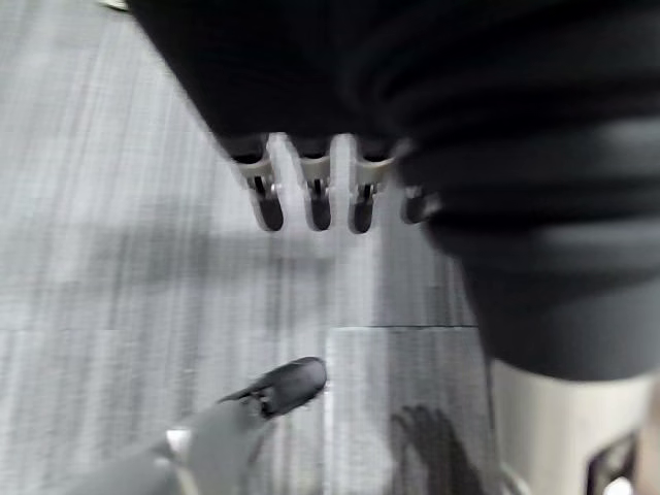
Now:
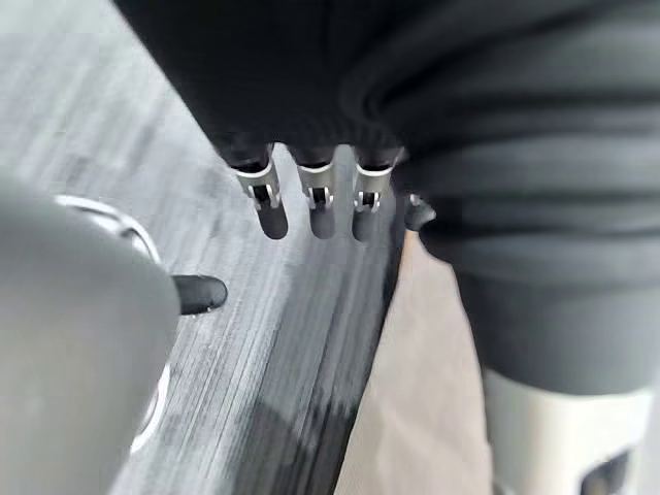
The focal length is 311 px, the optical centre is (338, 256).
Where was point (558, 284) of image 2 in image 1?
moved
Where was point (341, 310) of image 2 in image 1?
hidden
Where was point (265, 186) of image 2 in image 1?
on the gripper
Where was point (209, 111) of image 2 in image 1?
on the gripper
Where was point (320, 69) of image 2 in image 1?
on the gripper
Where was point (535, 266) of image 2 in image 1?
moved
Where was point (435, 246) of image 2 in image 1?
on the gripper
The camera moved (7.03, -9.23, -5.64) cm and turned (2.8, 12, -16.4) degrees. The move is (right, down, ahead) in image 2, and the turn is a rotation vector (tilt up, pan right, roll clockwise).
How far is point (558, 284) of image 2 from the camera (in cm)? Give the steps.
Same point in image 1: it moved, so can't triangulate
Depth by eye ≈ 5.3 cm
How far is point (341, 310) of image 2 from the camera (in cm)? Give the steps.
Same point in image 1: hidden, so can't triangulate
Depth by eye ≈ 58.3 cm
